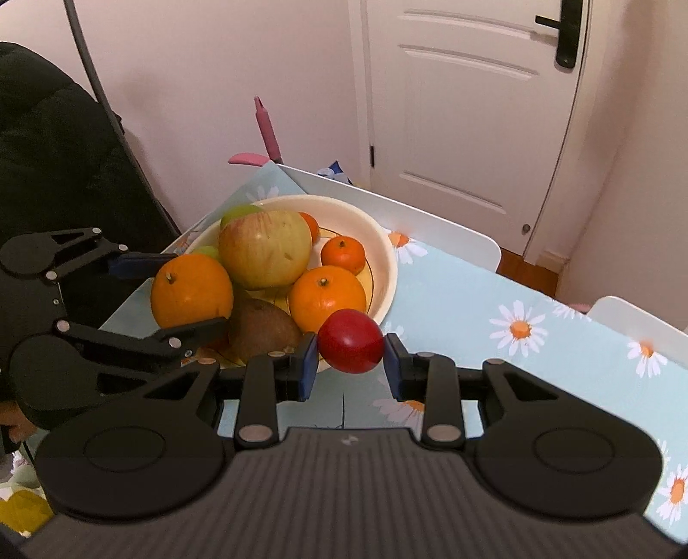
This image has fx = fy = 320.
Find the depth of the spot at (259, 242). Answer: 0.21 m, roughly.
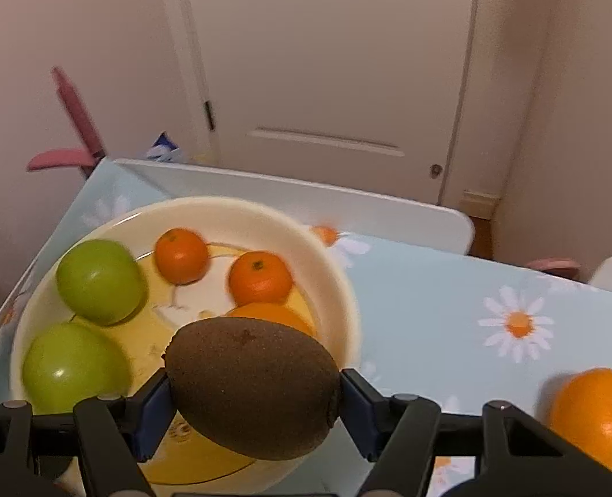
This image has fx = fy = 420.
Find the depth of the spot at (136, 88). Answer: 1.01 m, roughly.
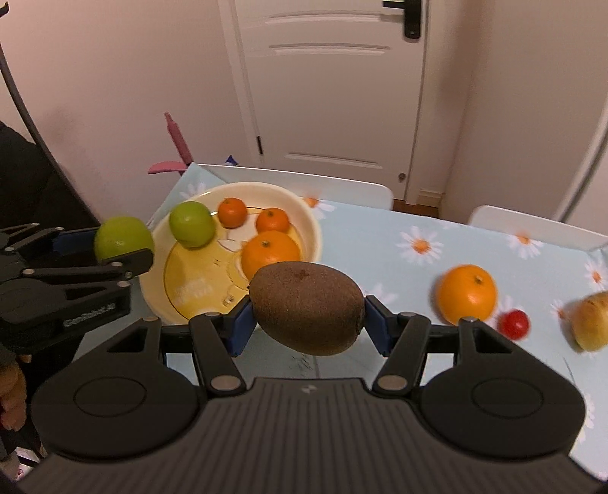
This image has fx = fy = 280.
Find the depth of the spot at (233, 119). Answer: 1.22 m, roughly.
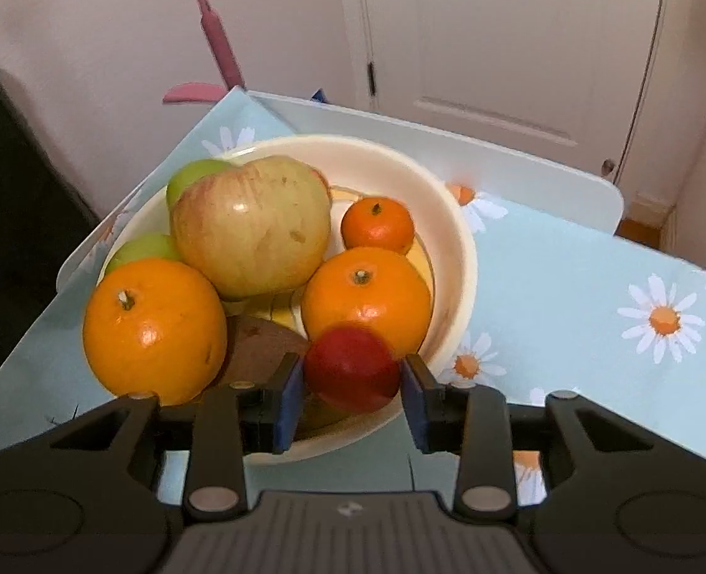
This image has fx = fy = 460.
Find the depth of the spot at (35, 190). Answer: 0.44 m, roughly.
